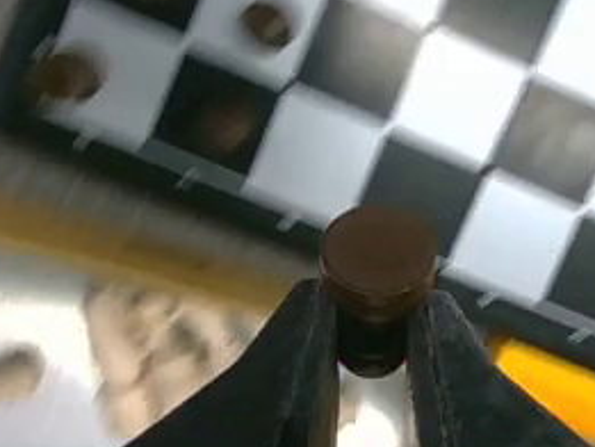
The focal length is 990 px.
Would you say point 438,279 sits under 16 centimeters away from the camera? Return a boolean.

False

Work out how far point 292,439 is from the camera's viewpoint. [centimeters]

9.0

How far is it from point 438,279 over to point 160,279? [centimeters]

8.3

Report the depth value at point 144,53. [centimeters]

28.6

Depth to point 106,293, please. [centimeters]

29.8

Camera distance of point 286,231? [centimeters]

29.6

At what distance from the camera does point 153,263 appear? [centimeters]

29.5

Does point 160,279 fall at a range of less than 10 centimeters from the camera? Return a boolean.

False

